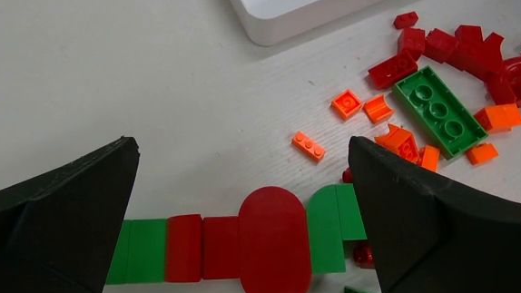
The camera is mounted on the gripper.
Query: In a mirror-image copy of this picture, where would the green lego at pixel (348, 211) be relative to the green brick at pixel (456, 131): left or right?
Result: right
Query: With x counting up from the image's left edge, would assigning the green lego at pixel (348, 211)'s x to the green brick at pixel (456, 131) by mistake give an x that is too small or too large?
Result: too small
